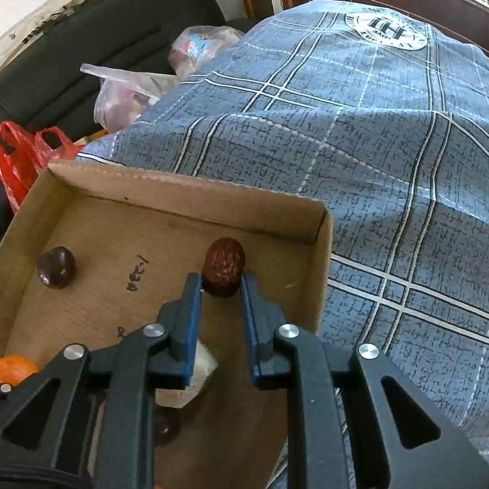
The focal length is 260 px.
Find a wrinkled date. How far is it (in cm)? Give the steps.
Position in the image: (225, 257)
Edges: (216, 296), (230, 238)
Apparent size = sqrt((230 - 216)^2 + (296 - 238)^2) = 60 px
True size ≈ 3.0 cm
Depth = focal length * true size / apparent size = 260 * 3.0 / 60 = 13.0 cm
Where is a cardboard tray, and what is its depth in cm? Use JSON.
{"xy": [118, 218], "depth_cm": 17.4}
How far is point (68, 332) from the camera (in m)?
0.138
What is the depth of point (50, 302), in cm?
15.1
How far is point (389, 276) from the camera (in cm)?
11.8
